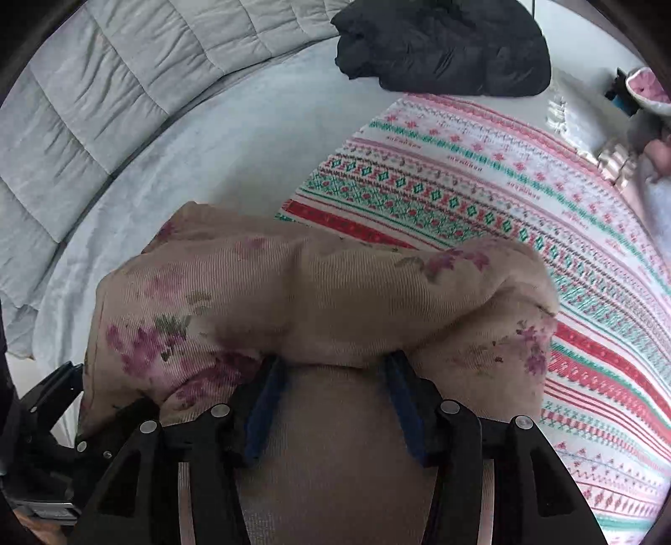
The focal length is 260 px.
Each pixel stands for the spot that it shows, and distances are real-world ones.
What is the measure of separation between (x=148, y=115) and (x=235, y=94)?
0.167 meters

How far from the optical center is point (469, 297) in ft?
0.334

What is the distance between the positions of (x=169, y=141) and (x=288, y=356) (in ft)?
1.436

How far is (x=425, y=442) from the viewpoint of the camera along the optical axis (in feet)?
0.204

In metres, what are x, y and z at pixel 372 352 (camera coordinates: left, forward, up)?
(-0.016, 0.112, -0.027)

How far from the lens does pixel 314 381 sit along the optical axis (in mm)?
112

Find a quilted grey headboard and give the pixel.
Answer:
[105,83]

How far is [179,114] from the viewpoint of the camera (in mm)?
326

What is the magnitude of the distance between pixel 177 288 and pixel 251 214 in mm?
133

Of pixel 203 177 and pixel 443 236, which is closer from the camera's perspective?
pixel 443 236

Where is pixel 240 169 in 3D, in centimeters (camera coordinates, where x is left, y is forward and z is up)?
(10.7, 25.1, 13.6)

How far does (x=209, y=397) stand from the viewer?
97 millimetres

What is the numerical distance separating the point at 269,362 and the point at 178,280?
5.7 cm

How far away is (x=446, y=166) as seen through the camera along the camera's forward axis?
0.685 feet

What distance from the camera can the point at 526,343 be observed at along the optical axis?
0.331ft

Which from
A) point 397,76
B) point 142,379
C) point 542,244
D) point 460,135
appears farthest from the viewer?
point 397,76

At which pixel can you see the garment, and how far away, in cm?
(318, 302), 11.2 cm

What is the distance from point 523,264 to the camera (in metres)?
0.108
